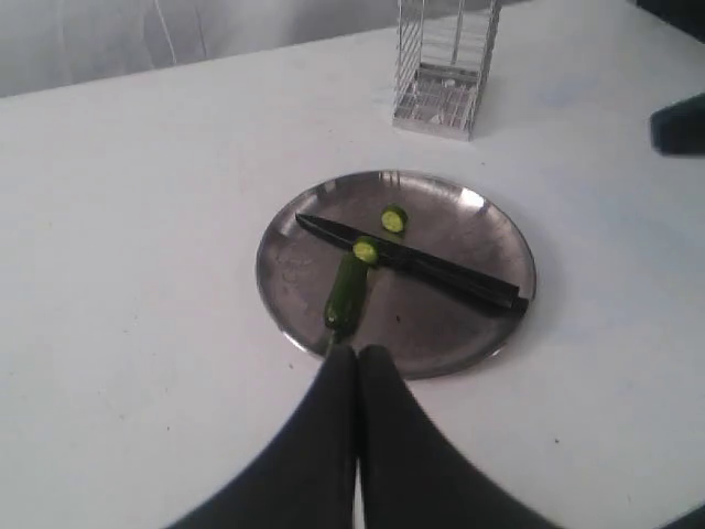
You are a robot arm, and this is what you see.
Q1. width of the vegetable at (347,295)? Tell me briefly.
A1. From the image, the width of the vegetable at (347,295) is estimated at 3.2 centimetres.

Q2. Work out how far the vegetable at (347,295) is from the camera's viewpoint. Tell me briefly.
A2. The estimated depth of the vegetable at (347,295) from the camera is 46.4 centimetres.

